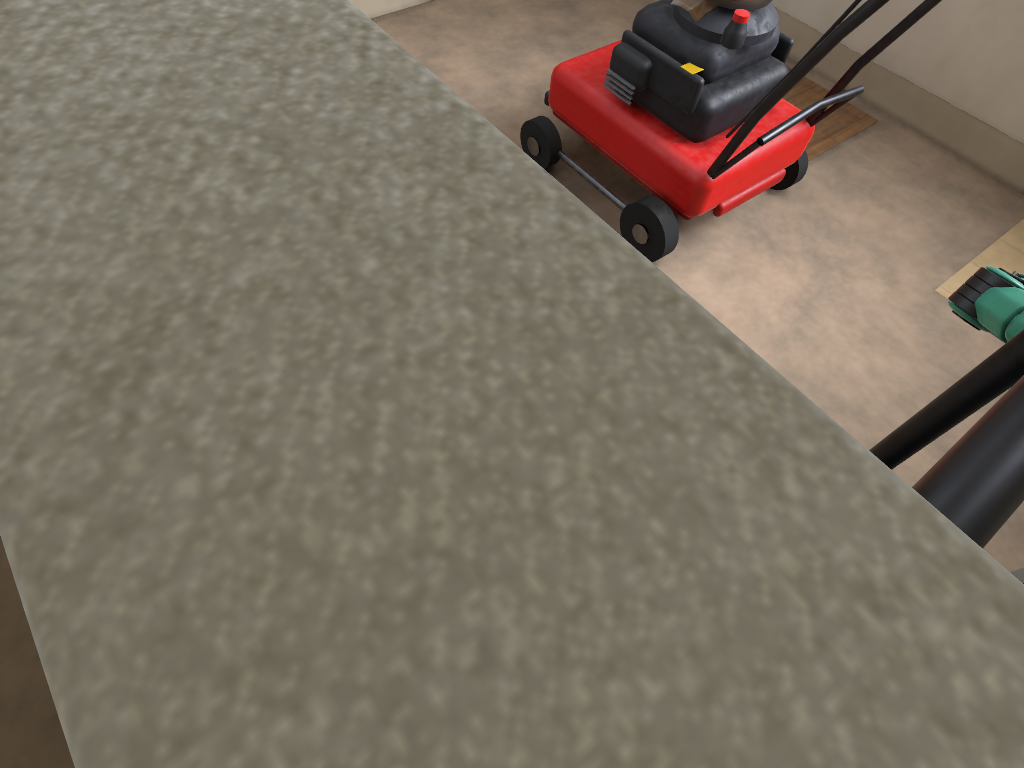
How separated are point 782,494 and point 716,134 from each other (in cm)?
289.3

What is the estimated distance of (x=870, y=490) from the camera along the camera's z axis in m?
0.155

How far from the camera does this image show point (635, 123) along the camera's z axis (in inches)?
106.85

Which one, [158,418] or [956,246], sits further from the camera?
[956,246]

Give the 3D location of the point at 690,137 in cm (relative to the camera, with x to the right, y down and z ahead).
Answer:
(79.8, -110.1, 261.8)

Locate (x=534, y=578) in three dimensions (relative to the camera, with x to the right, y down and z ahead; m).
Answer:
(0.005, 0.046, 0.138)

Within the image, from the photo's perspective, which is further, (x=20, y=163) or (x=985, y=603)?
(x=20, y=163)

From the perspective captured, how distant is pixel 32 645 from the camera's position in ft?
6.085

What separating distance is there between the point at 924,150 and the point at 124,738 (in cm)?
455.7

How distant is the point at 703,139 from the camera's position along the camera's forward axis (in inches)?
103.16

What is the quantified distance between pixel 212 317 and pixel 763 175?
3104mm

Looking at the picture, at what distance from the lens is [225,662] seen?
125mm

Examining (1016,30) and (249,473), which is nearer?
(249,473)

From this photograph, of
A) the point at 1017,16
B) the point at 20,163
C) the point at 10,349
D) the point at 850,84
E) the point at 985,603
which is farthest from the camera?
the point at 850,84

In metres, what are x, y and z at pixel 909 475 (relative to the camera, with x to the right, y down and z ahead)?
(1.599, 0.368, 2.357)

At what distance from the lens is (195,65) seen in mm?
243

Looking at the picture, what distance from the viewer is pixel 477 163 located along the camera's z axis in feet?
0.718

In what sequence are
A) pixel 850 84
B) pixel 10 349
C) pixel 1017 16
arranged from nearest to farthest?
pixel 10 349 → pixel 1017 16 → pixel 850 84

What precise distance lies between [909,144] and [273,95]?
441.0cm

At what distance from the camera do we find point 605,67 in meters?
2.938

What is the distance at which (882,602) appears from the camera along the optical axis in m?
0.140

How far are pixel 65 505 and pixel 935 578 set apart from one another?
8.35 inches
